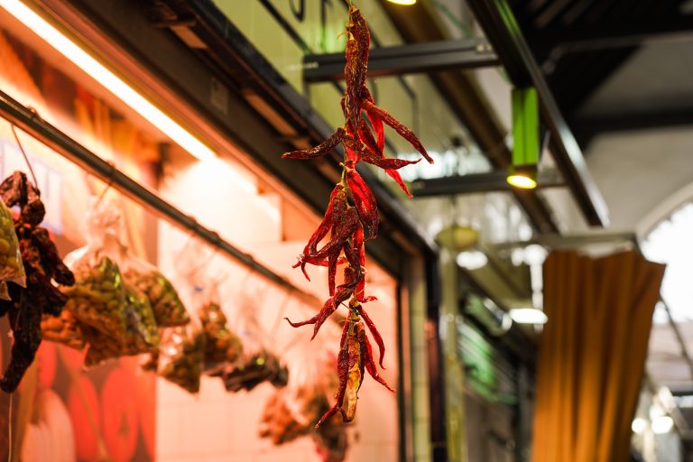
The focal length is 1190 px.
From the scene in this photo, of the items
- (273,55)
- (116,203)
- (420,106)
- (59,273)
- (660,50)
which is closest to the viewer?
(59,273)

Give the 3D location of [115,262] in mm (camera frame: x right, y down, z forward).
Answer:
(-551, 74, 2826)

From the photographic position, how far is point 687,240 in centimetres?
1384

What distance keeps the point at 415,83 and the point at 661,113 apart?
27.8ft

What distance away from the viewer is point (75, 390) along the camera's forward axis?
400cm

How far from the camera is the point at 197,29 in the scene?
9.96 ft

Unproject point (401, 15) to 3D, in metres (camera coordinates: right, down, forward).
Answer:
(0.25, -0.95, 5.25)

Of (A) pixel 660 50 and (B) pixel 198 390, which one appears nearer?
(B) pixel 198 390

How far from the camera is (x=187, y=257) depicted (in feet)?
11.9

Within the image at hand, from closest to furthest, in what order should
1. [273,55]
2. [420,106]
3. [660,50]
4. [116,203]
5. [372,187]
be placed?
[116,203] → [273,55] → [372,187] → [420,106] → [660,50]

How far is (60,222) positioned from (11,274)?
1.82 meters

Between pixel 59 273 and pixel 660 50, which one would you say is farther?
pixel 660 50

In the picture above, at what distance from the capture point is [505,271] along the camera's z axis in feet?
25.8

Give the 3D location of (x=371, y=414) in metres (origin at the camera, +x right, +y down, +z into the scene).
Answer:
(0.11, 0.80, 5.17)

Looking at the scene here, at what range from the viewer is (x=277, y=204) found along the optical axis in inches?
185

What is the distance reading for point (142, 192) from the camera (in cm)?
309

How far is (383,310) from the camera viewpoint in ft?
17.2

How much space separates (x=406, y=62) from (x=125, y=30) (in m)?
1.19

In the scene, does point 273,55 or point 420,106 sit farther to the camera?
point 420,106

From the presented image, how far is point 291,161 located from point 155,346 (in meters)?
1.31

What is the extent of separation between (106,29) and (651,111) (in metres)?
11.3

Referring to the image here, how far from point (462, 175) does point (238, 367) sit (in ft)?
5.64

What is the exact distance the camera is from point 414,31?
5453 millimetres
